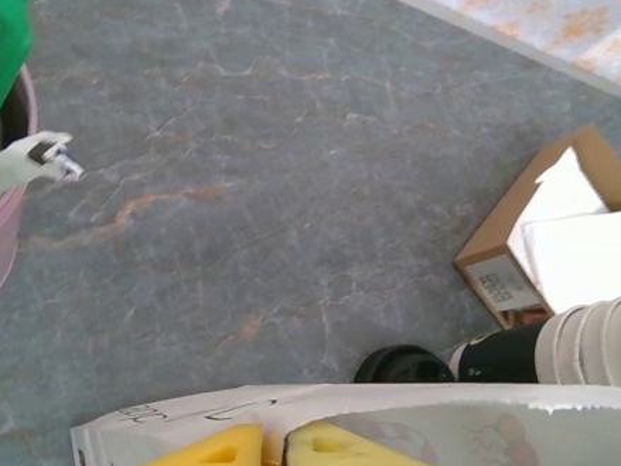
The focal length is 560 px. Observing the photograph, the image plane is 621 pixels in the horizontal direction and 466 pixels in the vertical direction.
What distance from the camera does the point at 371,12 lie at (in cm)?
53.9

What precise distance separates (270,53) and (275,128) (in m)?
0.069

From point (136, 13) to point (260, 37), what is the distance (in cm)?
10.3

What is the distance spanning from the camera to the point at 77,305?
324 mm

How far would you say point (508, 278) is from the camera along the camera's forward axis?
46.5cm

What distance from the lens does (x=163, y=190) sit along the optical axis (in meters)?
0.374

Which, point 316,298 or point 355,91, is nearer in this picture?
point 316,298

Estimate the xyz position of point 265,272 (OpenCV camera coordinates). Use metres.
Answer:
(-0.033, 0.028, 0.397)

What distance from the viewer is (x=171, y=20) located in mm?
418

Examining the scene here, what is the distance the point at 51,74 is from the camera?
356mm

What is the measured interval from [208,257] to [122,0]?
20.0cm

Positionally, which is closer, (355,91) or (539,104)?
(355,91)

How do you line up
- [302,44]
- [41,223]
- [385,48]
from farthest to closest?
[385,48] → [302,44] → [41,223]

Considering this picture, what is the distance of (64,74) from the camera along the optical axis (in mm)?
361

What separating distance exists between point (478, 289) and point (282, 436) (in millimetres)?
440

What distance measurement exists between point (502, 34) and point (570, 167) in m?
0.193

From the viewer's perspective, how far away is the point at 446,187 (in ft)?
1.707

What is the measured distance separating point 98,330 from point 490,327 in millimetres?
333

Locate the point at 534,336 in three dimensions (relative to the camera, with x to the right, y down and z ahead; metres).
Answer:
(0.153, 0.071, 0.391)

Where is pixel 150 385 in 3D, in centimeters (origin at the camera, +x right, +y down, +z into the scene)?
(-9.8, 9.4, 33.3)

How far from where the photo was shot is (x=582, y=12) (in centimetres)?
65.3

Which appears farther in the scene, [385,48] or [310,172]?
[385,48]

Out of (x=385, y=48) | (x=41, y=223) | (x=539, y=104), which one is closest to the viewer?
(x=41, y=223)
